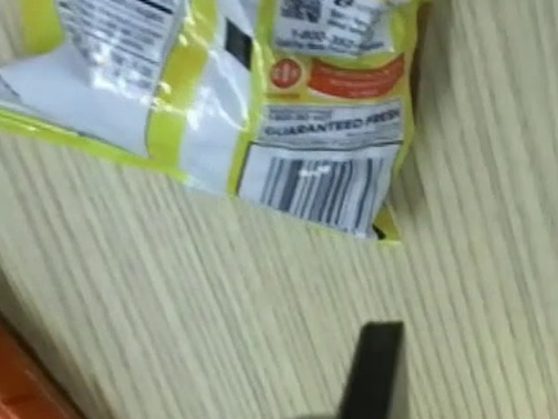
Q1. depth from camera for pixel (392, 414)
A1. It's roughly 5.0 inches from the lens.

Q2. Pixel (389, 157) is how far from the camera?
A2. Somewhere near 10.3 inches.

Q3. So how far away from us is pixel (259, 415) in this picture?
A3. Approximately 13.4 inches.

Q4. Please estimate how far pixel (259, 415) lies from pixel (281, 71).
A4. My estimate is 6.0 inches.

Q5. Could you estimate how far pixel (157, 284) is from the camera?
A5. That's 12.8 inches.

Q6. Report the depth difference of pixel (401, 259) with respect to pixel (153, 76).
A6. The gap is 2.3 inches.

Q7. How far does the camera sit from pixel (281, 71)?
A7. Approximately 9.1 inches.

